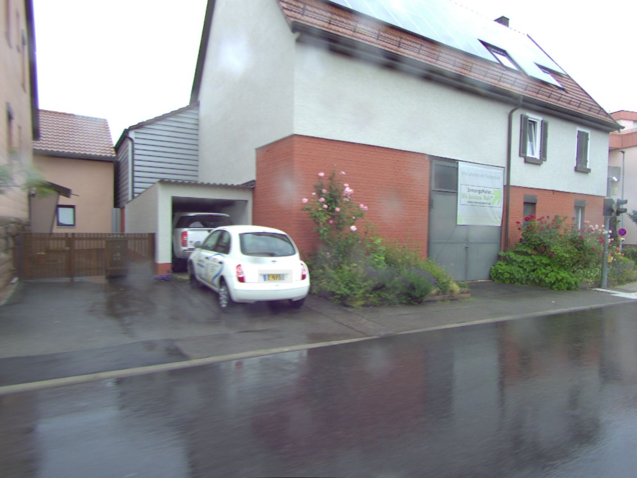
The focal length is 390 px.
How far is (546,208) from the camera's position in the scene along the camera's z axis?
15.9 meters

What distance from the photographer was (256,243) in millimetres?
7240

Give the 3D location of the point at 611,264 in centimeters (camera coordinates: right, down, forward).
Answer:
(1125, 93, 1568)

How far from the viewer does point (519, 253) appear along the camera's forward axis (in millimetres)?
13729

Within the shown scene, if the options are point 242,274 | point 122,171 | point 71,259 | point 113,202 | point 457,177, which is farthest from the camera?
point 113,202

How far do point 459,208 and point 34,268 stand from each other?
1208cm

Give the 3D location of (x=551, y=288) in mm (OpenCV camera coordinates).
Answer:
(7459, 1547, 12960)

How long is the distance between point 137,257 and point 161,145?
6.85m

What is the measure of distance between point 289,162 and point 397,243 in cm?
403

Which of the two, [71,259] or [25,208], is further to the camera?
[25,208]

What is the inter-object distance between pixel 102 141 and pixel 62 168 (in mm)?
2230

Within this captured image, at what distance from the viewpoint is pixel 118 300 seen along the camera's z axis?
9993mm

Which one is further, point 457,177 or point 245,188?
point 457,177

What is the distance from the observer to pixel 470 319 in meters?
7.60

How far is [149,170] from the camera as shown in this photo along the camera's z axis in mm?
15210

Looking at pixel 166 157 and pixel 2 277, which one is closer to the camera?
pixel 2 277

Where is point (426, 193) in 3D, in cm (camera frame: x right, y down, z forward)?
(328, -134, 1215)

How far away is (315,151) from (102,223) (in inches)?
492

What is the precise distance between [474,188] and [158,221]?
10027 mm

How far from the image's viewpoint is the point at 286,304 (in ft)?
23.8

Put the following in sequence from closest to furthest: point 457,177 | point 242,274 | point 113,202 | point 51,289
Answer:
point 242,274, point 51,289, point 457,177, point 113,202

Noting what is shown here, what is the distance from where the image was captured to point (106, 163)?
17513 mm

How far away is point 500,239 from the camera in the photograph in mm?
14361
